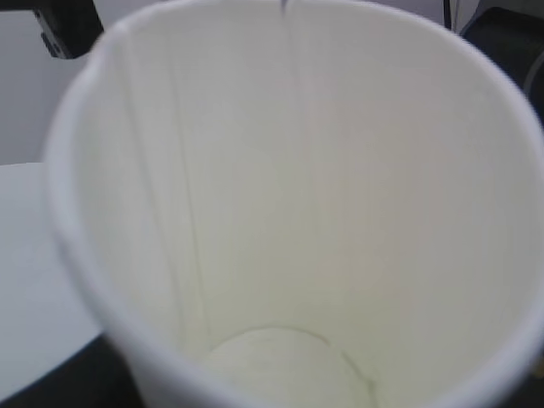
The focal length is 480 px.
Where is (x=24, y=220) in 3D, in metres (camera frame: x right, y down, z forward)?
(-0.279, 0.018, 0.547)

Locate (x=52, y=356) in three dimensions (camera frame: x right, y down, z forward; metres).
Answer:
(-0.175, 0.122, 0.390)

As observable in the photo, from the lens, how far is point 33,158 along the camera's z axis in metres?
0.679

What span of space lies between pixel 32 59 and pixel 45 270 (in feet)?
0.968

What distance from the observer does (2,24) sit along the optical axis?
589mm

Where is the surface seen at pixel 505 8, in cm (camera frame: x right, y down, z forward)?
(17.2, -14.4, 35.2)

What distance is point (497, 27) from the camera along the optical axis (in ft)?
1.199

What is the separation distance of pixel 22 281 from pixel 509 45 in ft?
1.544

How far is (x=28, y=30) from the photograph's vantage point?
0.596m

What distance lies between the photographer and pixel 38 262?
48.7 cm

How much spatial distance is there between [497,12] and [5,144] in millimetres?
618

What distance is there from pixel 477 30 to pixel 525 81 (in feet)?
0.215

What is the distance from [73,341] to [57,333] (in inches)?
0.73

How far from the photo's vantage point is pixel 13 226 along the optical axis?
0.541 m

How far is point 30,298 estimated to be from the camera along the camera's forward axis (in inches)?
17.54

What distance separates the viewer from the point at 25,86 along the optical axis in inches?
24.75

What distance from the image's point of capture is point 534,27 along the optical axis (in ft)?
1.110
